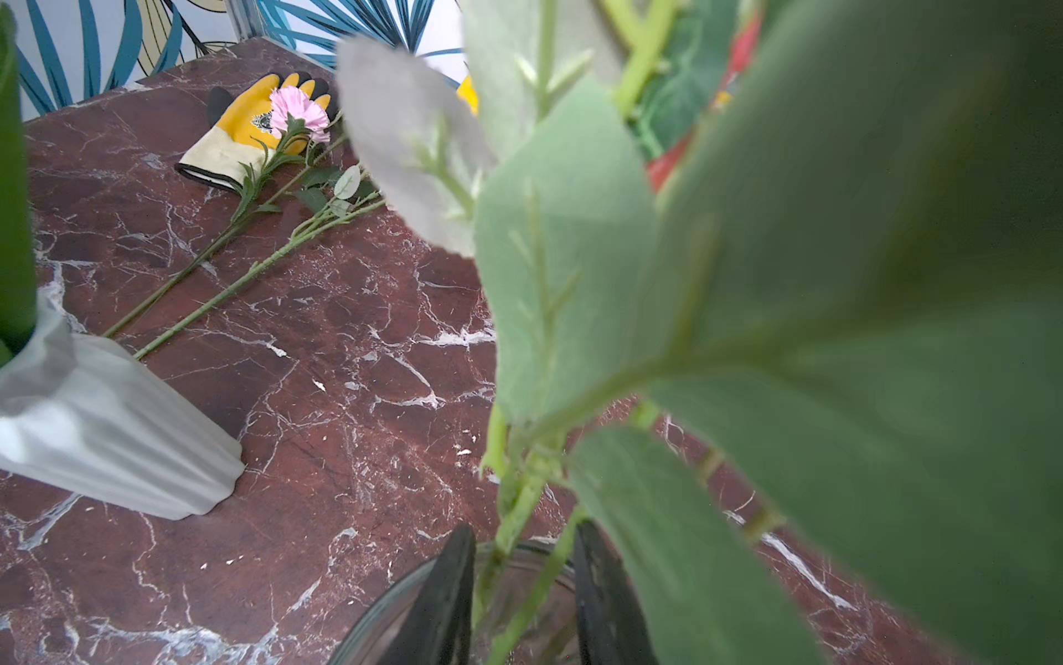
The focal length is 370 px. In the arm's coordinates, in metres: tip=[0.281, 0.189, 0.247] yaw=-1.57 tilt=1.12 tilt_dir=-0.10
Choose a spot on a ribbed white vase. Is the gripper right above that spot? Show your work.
Ribbed white vase: at (101, 433)
Spot straight below the gripper: (456, 599)
Offset right in the picture: about -0.180 m
Offset up in the picture: about 0.049 m
Picture right, in the arm's axes = (cos(yaw), sin(yaw)) = (cos(-1.57), sin(-1.57)) = (0.001, -1.000)
Picture up, in the arm's axes = (-sin(yaw), cos(yaw)) = (1.000, 0.001)
Move = offset right * picture right + offset up * picture up = -0.180 * (0.001, -1.000) + 0.049 * (1.000, 0.001) = (0.049, 0.180) m
New position = tip + move = (0.281, 0.189) + (0.049, 0.180) = (0.330, 0.369) m
Length of the move = sqrt(0.049^2 + 0.180^2) = 0.187 m
Lined up (within 0.02 m)? 0.187 >= 0.02, so no
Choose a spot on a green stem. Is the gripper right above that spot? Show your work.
Green stem: at (311, 234)
Spot straight below the gripper: (456, 599)
Offset right in the picture: about -0.196 m
Offset up in the picture: about 0.307 m
Picture right, in the arm's axes = (cos(yaw), sin(yaw)) = (cos(-1.57), sin(-1.57)) = (0.001, -1.000)
Picture up, in the arm's axes = (-sin(yaw), cos(yaw)) = (1.000, 0.001)
Move = offset right * picture right + offset up * picture up = -0.196 * (0.001, -1.000) + 0.307 * (1.000, 0.001) = (0.307, 0.196) m
New position = tip + move = (0.281, 0.189) + (0.307, 0.196) = (0.588, 0.385) m
Length of the move = sqrt(0.307^2 + 0.196^2) = 0.364 m
Lined up (within 0.02 m)? 0.364 >= 0.02, so no
